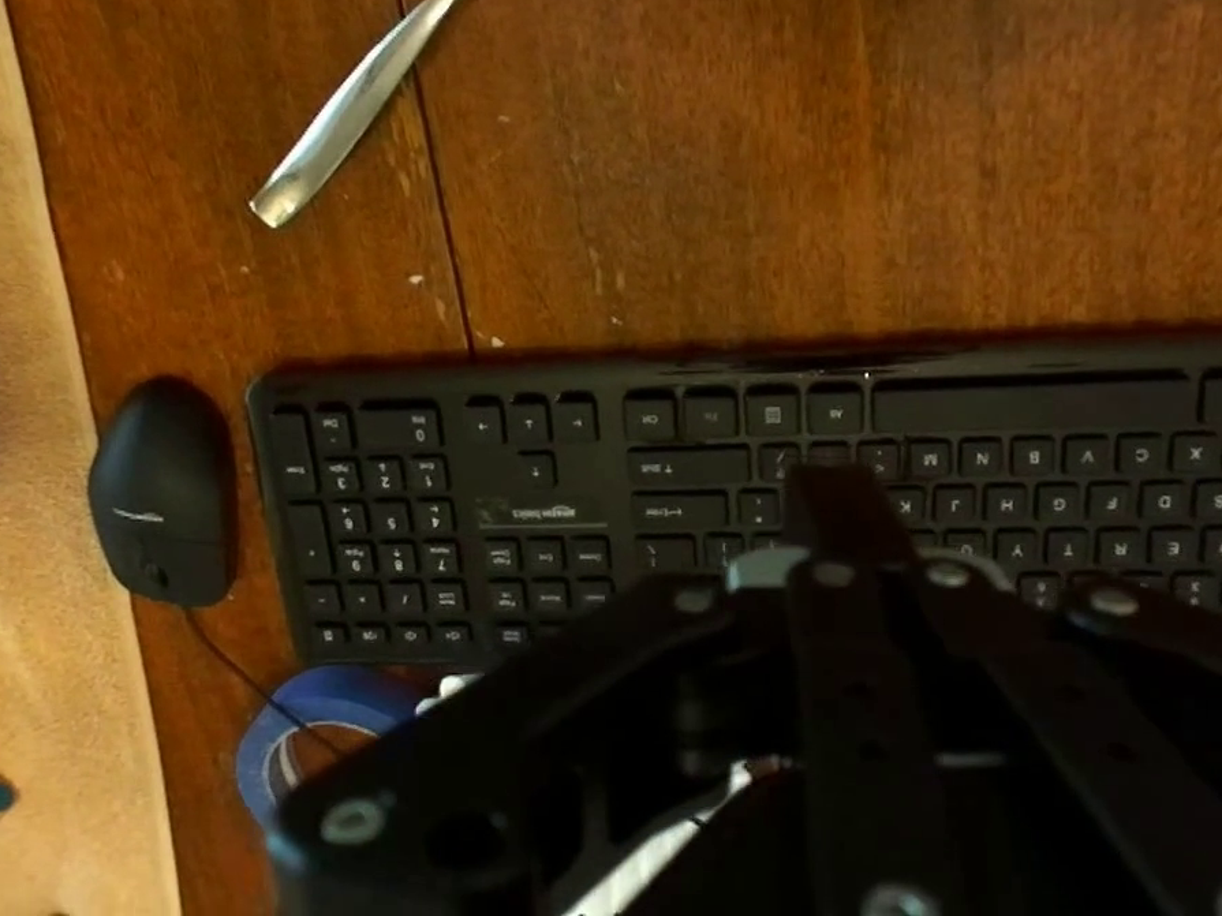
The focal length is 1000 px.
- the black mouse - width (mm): 59
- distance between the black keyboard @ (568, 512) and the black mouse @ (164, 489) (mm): 170
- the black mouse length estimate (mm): 103
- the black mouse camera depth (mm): 420
